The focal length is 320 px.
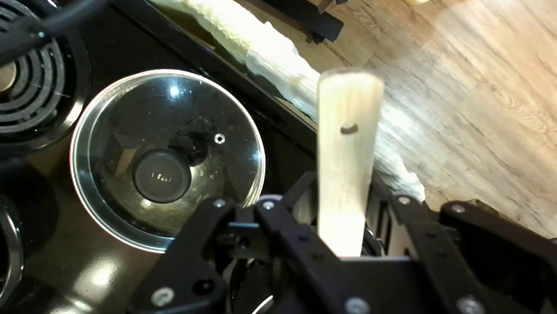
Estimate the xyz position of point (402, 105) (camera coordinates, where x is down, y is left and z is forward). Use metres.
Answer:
(-0.226, -0.527, 1.387)

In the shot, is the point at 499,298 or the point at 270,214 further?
the point at 270,214

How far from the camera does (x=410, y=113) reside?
139.7cm

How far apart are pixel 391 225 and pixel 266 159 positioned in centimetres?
27.8

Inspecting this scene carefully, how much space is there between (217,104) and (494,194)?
161.8 cm

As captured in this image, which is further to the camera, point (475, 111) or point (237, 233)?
point (475, 111)

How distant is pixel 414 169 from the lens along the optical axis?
1.448m

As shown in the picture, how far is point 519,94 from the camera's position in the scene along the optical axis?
4.721 feet

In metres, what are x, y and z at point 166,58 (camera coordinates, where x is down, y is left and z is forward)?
(-0.111, 0.127, 0.357)

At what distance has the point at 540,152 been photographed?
1.507 m

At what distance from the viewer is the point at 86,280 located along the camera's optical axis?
40.2 cm

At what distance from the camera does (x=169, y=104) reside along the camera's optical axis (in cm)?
34.4

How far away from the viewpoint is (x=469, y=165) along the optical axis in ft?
4.848

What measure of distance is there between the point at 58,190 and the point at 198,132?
18.5 cm

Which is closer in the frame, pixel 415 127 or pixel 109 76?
pixel 109 76

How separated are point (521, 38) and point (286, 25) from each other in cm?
103.1

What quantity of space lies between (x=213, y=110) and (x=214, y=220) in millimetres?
250

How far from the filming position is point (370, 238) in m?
0.431

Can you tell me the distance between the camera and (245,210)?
0.124 metres

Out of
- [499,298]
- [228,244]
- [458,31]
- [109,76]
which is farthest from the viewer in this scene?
[458,31]

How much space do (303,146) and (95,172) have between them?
0.803 feet

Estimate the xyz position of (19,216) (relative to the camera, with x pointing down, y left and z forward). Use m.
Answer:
(0.069, 0.306, 0.375)

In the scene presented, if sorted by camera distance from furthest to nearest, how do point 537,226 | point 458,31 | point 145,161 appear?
point 537,226 > point 458,31 > point 145,161
